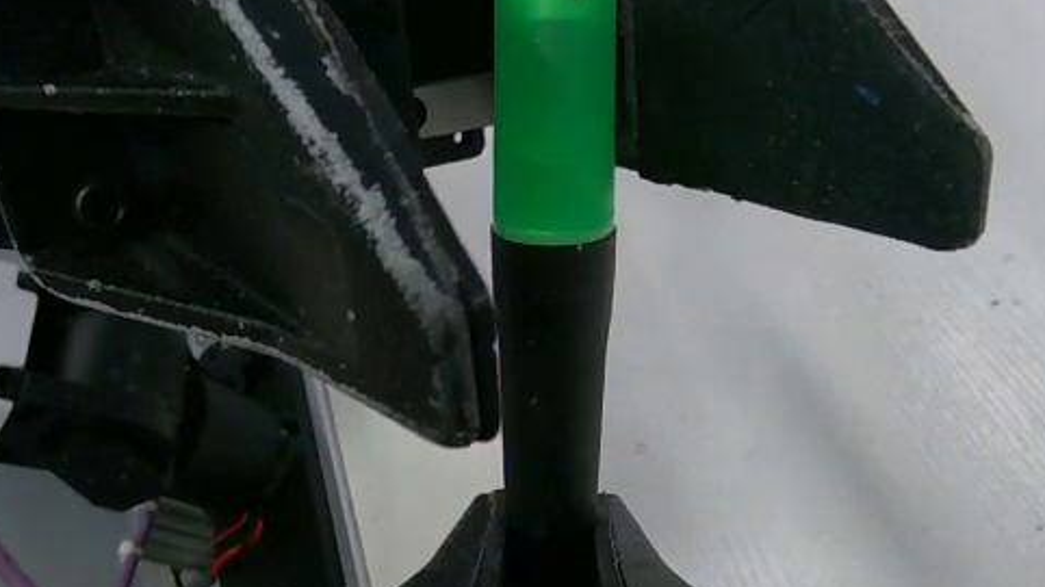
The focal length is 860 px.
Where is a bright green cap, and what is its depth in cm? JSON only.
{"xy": [556, 11], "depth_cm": 9.2}
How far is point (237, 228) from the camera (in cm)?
8.3
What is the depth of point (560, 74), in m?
0.09
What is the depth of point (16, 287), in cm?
33.0
